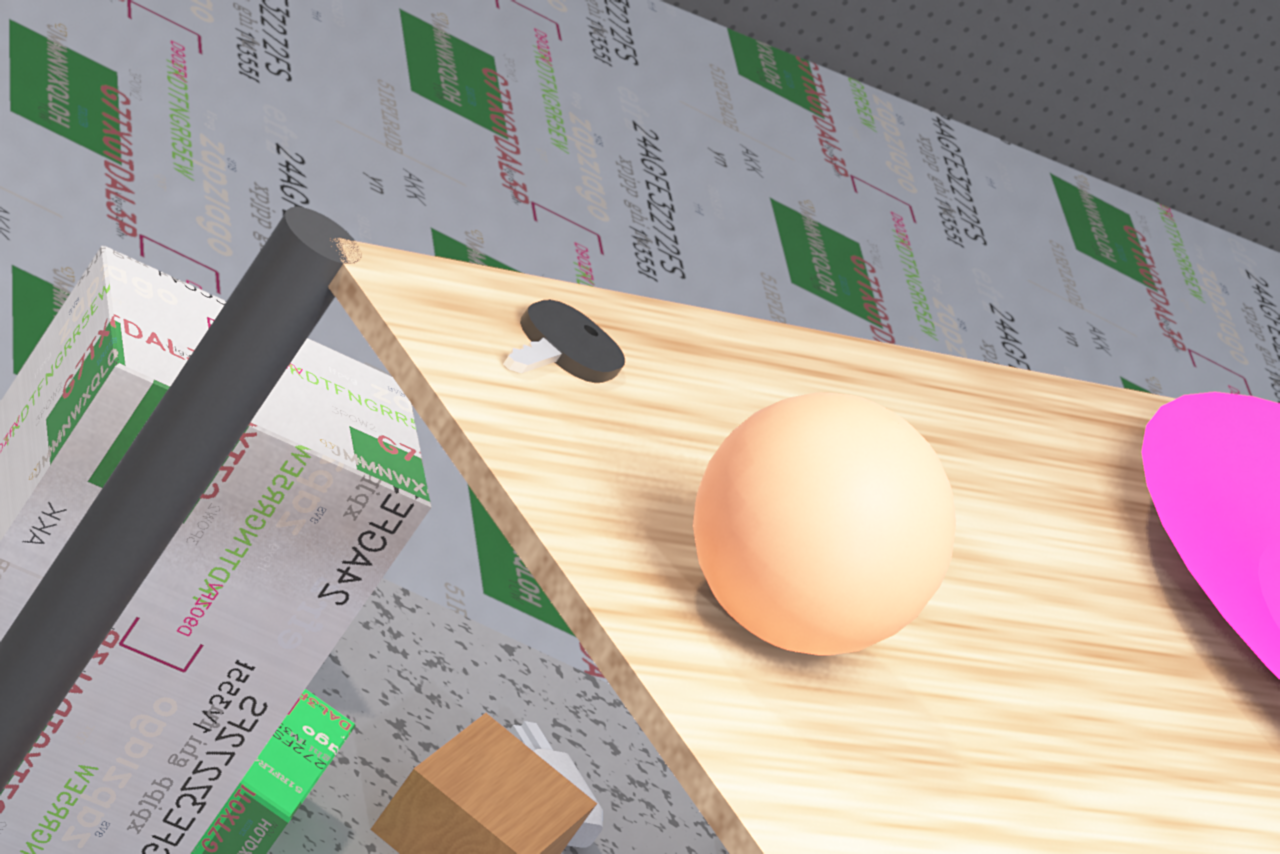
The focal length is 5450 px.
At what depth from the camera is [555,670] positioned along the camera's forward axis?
1.809 meters

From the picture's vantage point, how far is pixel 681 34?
4.881 meters

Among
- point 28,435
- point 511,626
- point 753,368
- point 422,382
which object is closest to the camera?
point 422,382

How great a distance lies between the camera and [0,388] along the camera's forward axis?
3.645 m

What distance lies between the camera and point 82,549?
125.4cm

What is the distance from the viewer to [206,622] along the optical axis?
1.455m

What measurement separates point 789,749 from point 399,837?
1.695 ft

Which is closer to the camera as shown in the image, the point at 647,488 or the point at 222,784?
the point at 647,488

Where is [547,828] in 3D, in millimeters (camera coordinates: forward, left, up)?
(1665, 28, -123)

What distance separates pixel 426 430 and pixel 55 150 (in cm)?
34.0

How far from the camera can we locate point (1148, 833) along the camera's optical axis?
122.0 cm

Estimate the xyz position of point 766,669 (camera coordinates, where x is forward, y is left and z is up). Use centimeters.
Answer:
(117.7, -2.7, -5.2)

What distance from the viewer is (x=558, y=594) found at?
3.802 ft

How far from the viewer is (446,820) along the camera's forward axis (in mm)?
1648

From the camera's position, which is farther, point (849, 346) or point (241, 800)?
point (241, 800)

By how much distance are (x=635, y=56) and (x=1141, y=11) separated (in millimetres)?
572

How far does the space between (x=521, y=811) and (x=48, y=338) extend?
0.274 meters
